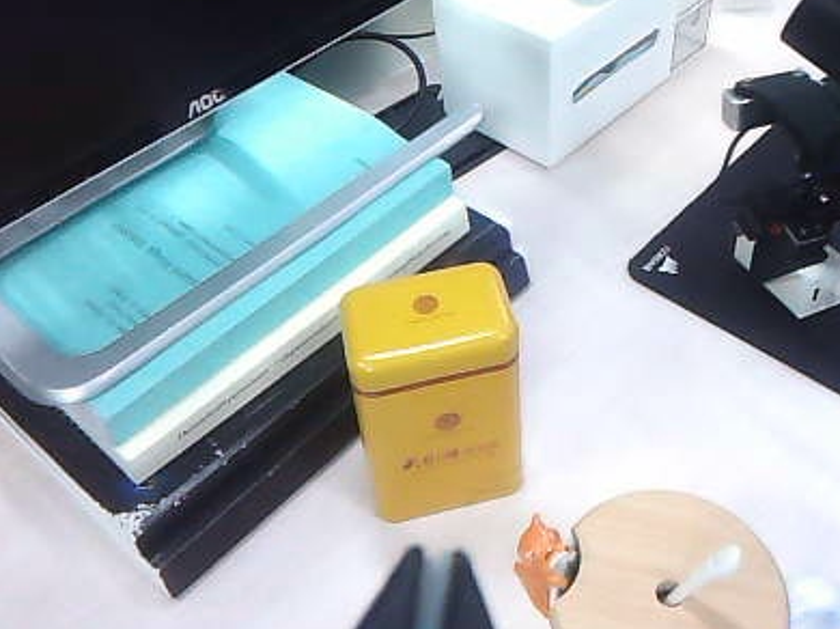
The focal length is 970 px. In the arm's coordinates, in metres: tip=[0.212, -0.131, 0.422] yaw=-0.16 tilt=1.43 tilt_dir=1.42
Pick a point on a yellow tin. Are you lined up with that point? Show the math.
Yellow tin: at (434, 334)
Spot straight below the gripper: below the image
Error right in the image ≈ -0.061 m
Error up in the image ≈ 0.279 m
Image right, in the arm's axes = (cos(yaw), sin(yaw)) = (cos(-0.16), sin(-0.16)) = (0.987, -0.159)
Image up, in the arm's axes = (-sin(yaw), cos(yaw)) = (0.159, 0.987)
Move = error right × image right + error up × image up = -0.061 × (0.987, -0.159) + 0.279 × (0.159, 0.987) = (-0.016, 0.285) m
Target = tip + move = (0.212, -0.131) + (-0.016, 0.285) = (0.196, 0.154) m
Length of the move = √((-0.016)² + 0.285²) = 0.285 m
Lined up (within 0.02 m)? 0.285 ≥ 0.02, so no
